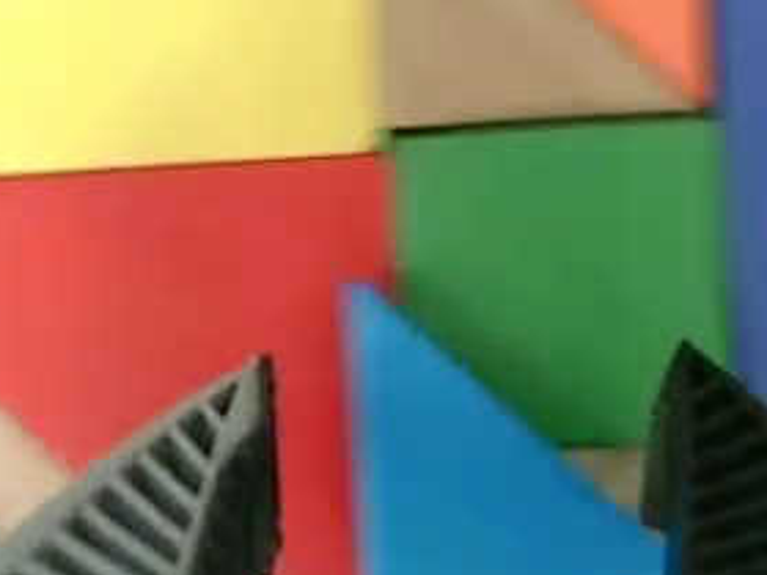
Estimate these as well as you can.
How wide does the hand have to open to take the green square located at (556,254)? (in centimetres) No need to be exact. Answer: 3cm
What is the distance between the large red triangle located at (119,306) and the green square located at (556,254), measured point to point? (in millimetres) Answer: 46mm
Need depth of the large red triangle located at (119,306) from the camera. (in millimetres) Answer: 131mm
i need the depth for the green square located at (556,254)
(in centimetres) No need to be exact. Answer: 13cm
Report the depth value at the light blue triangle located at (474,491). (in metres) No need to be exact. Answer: 0.13m
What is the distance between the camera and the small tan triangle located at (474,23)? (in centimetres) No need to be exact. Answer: 13cm
